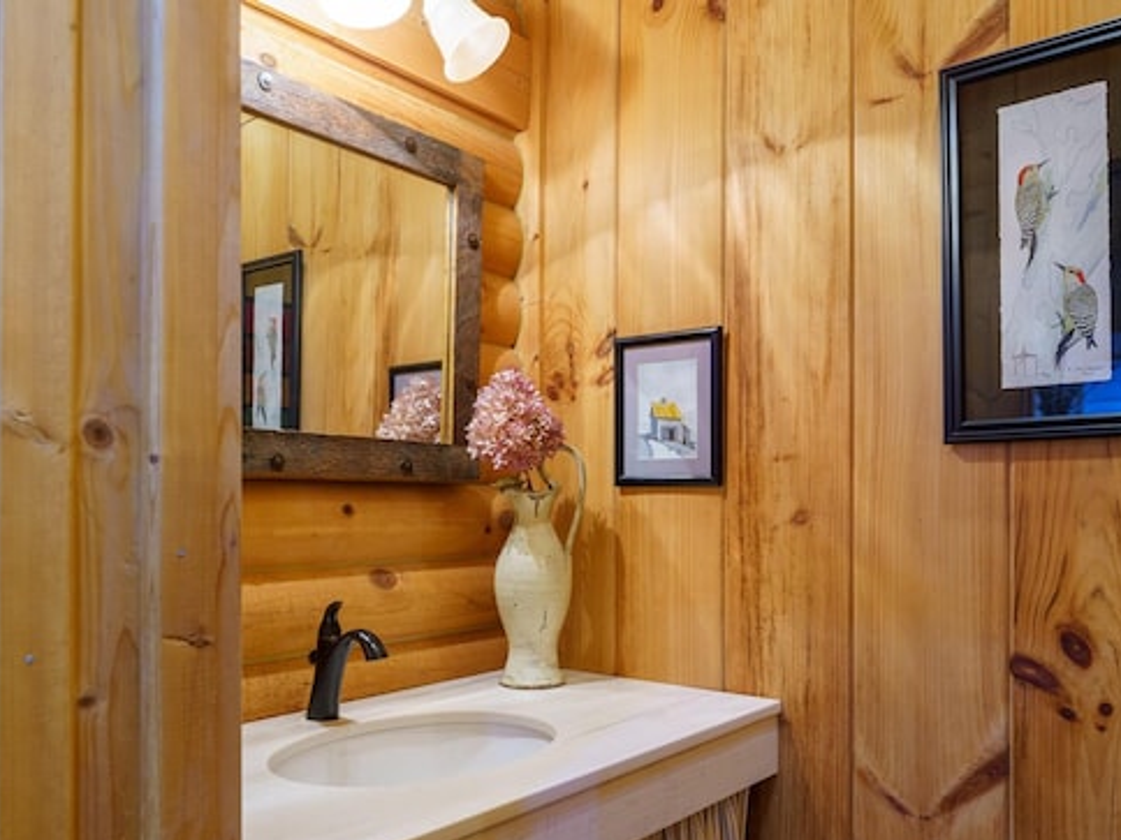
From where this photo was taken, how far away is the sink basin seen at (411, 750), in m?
~1.613 m

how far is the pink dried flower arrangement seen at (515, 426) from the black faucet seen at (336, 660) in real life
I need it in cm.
~48.8 cm

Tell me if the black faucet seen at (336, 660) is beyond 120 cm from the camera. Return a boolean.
true

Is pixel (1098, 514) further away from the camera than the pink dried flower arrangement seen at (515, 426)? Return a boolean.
false

